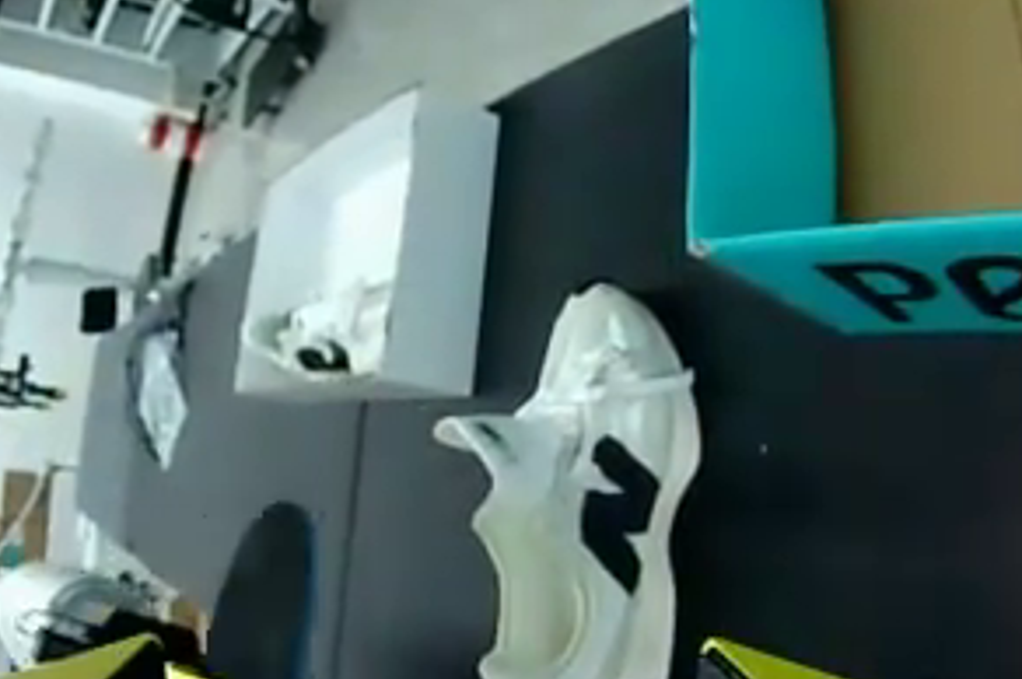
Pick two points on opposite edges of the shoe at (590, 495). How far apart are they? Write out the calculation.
Physical span ≈ 15.0 cm
Endpoints: (472, 518), (696, 475)
Span in the image = √((696 − 472)² + (518 − 475)²) = 228 px
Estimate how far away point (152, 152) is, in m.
4.838
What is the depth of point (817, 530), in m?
0.390
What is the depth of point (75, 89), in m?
4.457
